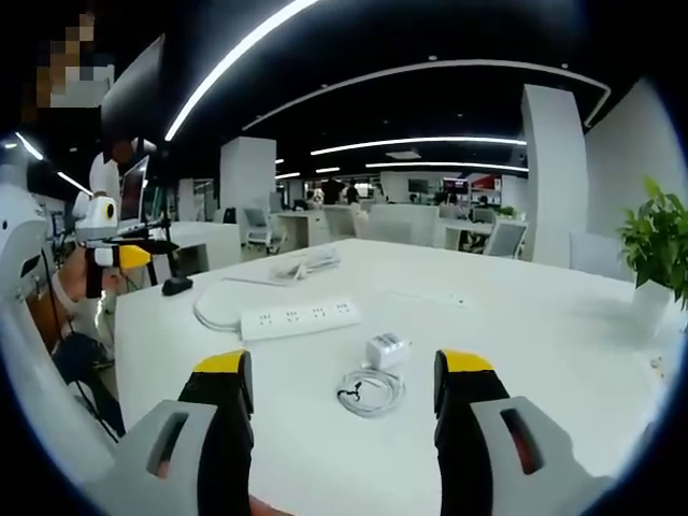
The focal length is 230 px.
Estimate how far from the lens pixel (x=499, y=154) is. Maybe 12.5 feet.
What's the range from the camera to the white power strip at (x=298, y=318)? Roughly 1.2 feet.
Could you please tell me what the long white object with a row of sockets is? It is a power strip.
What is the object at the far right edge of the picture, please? It is a green plant in a white pot.
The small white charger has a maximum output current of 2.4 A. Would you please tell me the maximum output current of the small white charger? 2.4 A
Which is closer to the camera if you compare the small white charger at (x=386, y=350) and pixel (x=409, y=71)? The closer one is the small white charger at (x=386, y=350).
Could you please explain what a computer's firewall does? A firewall monitors network traffic and blocks connections that its rules don't allow.
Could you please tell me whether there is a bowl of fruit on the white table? No, there isn't.
Compute the depth of pixel (x=381, y=147) in camera coordinates. About 15.4 feet.
